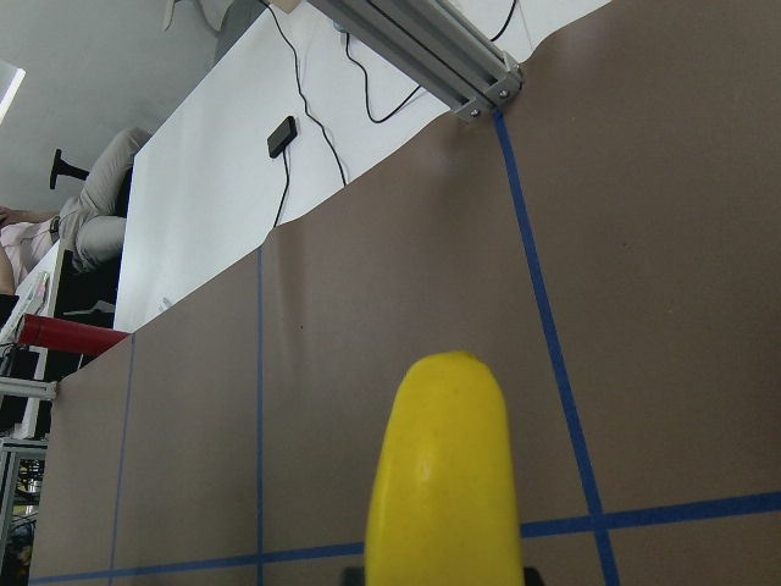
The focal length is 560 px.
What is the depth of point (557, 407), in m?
0.425
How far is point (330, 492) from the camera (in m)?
0.574
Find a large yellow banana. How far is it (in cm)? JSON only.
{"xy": [443, 513], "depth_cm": 13.6}
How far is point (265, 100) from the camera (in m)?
1.127
